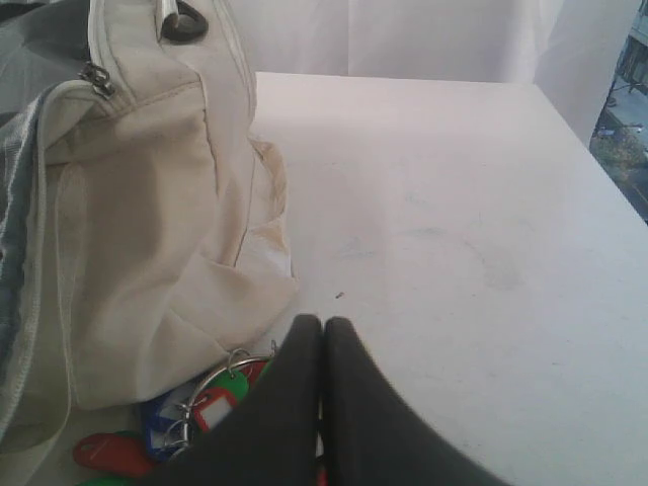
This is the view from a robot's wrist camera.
(1) What's the camera depth reading for the surface at (188, 246)? Answer in m.
Solution: approximately 0.268m
(2) Can you estimate how far the surface at (419, 421) is from the surface at (351, 430)? Answer in m.
Solution: approximately 0.012m
(3) Is it the surface at (351, 430) or the surface at (565, 454) that's closer to the camera?
Solution: the surface at (351, 430)
(4) The surface at (584, 214) — depth? Answer in m.
Solution: approximately 0.460m
(5) Need depth of the surface at (274, 69) from the camera. Answer in m.
Solution: approximately 0.776m
(6) Who is nearer to the camera, the surface at (133, 135) or the surface at (419, 421)?
Solution: the surface at (419, 421)
(7) In the actual world, the surface at (133, 135) is how far from the surface at (584, 214)? Answer in m.
Solution: approximately 0.394m
